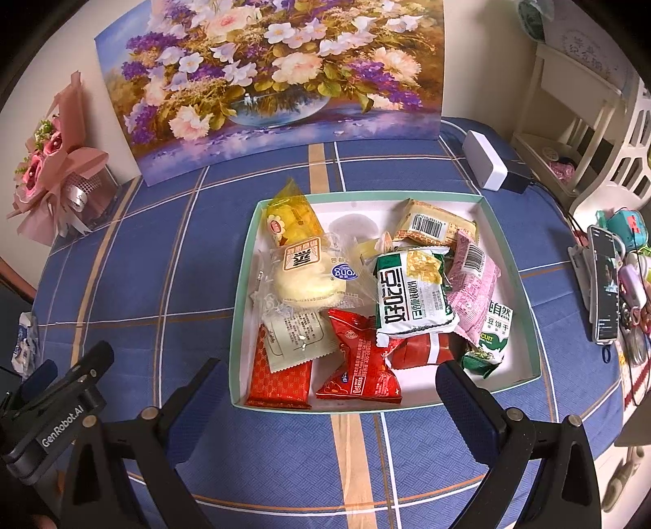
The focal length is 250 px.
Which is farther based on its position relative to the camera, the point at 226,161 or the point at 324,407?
the point at 226,161

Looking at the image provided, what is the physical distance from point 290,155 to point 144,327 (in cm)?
34.6

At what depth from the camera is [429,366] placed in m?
0.212

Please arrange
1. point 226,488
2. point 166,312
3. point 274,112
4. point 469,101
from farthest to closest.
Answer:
point 469,101 > point 274,112 > point 166,312 > point 226,488

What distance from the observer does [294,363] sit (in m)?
0.203

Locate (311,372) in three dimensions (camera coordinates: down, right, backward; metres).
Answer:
(0.077, -0.017, -0.215)

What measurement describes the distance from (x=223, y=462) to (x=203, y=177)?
0.434 metres

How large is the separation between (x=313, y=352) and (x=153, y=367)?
202mm

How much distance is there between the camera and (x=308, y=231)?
0.237 m

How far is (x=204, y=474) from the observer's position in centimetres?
17.6

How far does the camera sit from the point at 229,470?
180 mm

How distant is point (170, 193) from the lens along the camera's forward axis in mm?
374

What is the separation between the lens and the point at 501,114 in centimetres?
38.2

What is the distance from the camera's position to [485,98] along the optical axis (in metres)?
0.361

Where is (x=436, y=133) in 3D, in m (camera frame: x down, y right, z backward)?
(-0.280, 0.195, -0.364)

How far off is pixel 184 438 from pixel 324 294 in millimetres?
134

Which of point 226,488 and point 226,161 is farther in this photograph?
point 226,161

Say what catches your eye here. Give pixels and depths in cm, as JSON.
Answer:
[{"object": "box", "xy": [511, 261], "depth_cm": 22.6}]
